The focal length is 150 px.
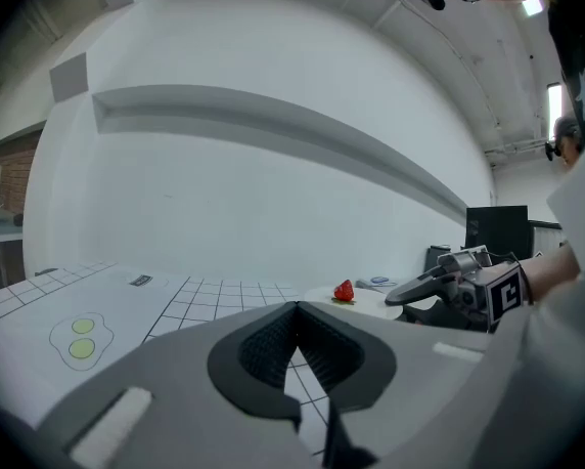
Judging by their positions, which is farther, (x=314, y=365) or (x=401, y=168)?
(x=401, y=168)

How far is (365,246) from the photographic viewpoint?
2.629 feet

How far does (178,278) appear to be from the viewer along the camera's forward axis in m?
0.456

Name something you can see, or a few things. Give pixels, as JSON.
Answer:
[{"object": "plate", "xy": [367, 304]}]

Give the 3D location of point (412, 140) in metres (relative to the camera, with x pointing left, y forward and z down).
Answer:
(-0.721, 0.689, -0.564)

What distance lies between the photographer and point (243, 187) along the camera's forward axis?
61.4 centimetres

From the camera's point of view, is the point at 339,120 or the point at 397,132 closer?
the point at 339,120

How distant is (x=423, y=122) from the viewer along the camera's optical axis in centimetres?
73.7

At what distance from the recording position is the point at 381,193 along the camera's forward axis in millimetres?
814

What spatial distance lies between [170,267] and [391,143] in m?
1.186

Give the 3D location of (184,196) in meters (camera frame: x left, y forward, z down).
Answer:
(0.441, 0.552, -0.153)

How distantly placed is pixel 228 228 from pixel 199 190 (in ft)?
0.645

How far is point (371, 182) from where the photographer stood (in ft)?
2.585

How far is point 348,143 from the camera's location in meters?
0.699

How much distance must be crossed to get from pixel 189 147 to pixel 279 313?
74.4 cm

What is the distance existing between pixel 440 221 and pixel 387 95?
112.5cm

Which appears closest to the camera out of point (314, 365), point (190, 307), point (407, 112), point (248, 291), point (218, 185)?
point (314, 365)

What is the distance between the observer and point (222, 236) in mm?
606
